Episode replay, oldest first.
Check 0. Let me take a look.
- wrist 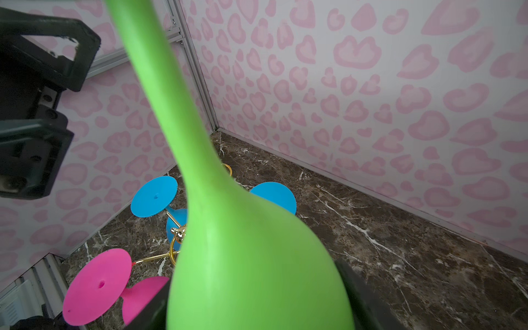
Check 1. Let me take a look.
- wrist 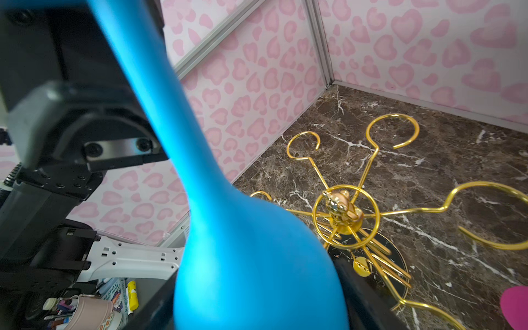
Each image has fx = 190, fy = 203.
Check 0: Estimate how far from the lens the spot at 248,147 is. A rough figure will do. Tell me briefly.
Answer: 81 cm, roughly.
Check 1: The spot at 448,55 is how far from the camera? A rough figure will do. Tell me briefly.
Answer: That's 44 cm.
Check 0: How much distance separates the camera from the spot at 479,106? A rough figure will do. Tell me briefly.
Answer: The depth is 36 cm.
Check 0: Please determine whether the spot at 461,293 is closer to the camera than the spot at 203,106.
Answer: yes
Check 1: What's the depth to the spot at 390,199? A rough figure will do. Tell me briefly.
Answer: 45 cm.
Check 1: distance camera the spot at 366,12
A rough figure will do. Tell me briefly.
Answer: The depth is 52 cm.
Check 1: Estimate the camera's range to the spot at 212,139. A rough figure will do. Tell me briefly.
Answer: Approximately 70 cm.
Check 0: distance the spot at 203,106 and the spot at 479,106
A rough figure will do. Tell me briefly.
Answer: Roughly 88 cm.
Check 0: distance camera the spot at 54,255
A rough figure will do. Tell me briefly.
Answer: I'd estimate 60 cm.
